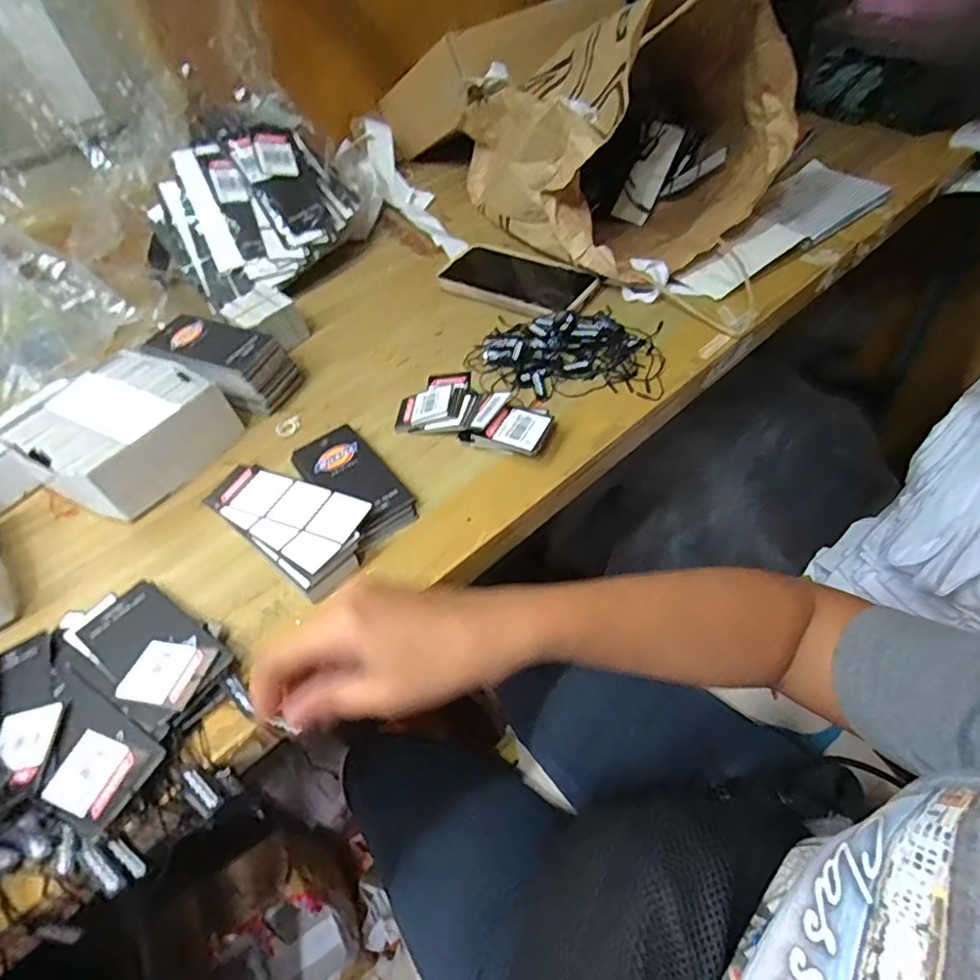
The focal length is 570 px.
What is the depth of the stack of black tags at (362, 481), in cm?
41.9
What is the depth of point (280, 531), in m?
0.387
